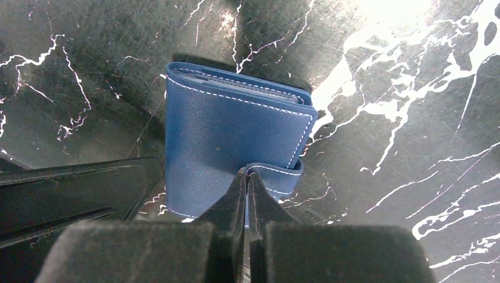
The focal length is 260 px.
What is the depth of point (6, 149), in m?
0.181
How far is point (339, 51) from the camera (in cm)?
11.9
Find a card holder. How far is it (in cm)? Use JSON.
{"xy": [242, 118], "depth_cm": 12.8}
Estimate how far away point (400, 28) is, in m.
0.110
